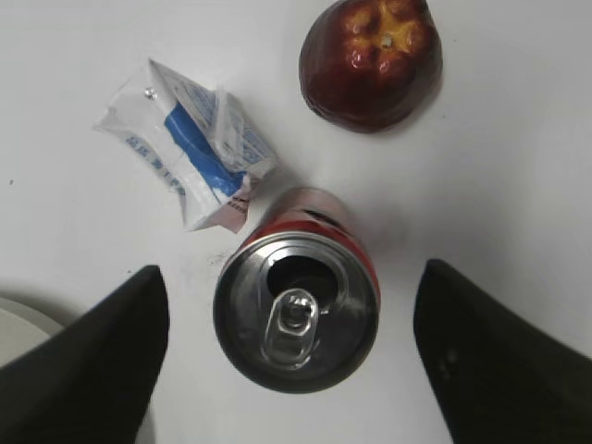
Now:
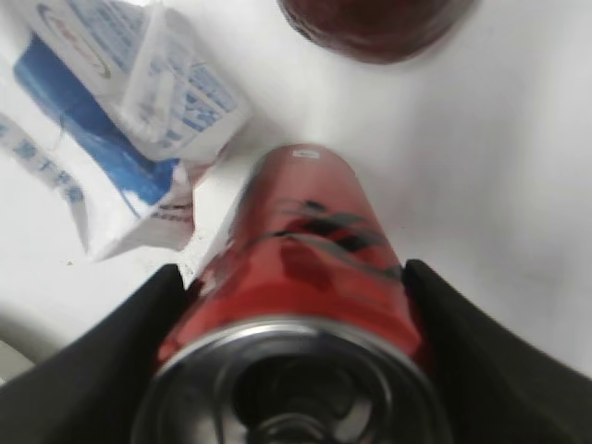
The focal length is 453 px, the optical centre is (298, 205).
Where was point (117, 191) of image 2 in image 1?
[209, 188]
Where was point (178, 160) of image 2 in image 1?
[246, 172]
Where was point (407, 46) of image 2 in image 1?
[383, 122]
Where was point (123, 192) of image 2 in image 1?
[212, 189]
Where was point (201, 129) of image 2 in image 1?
[252, 163]
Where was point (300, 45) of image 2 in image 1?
[313, 120]
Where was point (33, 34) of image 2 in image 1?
[177, 101]
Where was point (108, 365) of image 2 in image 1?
on the gripper
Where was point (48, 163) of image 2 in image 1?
[167, 173]
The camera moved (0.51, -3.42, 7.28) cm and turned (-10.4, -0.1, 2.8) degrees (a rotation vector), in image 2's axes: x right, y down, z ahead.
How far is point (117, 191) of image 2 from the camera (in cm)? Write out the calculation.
In image 1: (209, 188)
Lens distortion: small
Without the rotation = (209, 188) rotated by (10.4, 0.1, -2.8) degrees = (205, 109)
Disparity in x = 205 - 117 = 88 px
Pixels from centre = 205 - 298 = -93 px
Depth = (focal length · move right - pixels from centre · move ahead) / disparity = (453 · 0.51 - (-93) · 7.28) / 88 = (231.03 - (-677.04)) / 88 = 908.07 / 88 = 10.3 cm
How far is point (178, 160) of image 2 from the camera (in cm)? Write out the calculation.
In image 1: (246, 172)
Lens distortion: small
Without the rotation = (246, 172) rotated by (10.4, 0.1, -2.8) degrees = (242, 90)
Disparity in y = 90 - 160 = -70 px
Pixels from centre = 90 - 205 = -115 px
Depth = (focal length · move down - pixels from centre · move ahead) / disparity = (453 · (-3.42) - (-115) · 7.28) / (-70) = (-1549.26 - (-837.2)) / (-70) = -712.06 / (-70) = 10.2 cm
